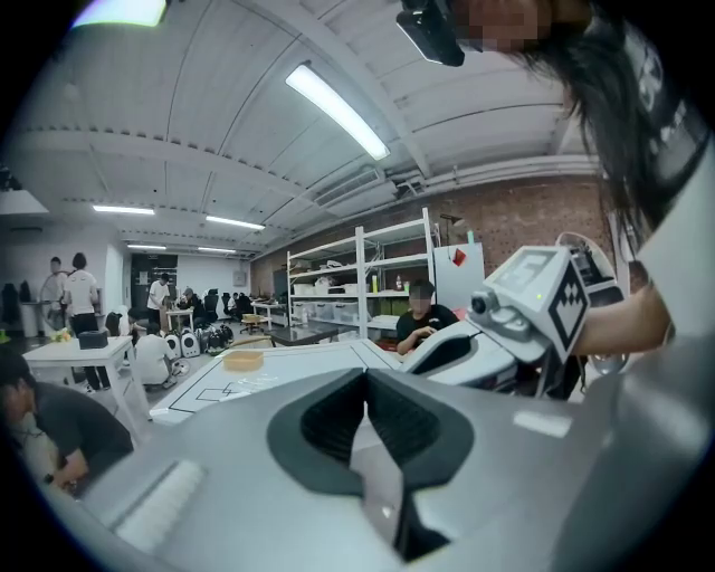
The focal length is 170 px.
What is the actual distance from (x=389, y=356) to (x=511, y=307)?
0.676 meters

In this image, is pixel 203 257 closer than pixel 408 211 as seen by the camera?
No

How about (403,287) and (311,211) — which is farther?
(311,211)

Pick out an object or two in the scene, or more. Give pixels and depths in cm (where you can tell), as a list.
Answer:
- white table (279, 379): 53.6 cm
- shallow tan container (244, 361)

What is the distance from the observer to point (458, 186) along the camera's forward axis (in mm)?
2042

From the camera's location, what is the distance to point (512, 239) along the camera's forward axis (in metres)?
1.812

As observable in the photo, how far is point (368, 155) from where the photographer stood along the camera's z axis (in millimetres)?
2025

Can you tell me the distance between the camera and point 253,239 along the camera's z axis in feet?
15.611

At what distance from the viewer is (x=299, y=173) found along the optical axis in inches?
92.12

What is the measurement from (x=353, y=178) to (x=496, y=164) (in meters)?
2.034

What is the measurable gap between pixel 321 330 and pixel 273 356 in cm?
116.4

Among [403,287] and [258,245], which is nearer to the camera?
[403,287]

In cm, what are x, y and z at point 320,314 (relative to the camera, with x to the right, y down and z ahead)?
(-71.3, 52.5, 296.9)

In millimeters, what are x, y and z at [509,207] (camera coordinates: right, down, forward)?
(2124, -1109, 1789)

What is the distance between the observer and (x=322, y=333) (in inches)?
68.93

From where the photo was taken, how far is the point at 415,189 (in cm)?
236.7

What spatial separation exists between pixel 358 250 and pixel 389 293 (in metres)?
0.793

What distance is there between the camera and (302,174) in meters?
2.381
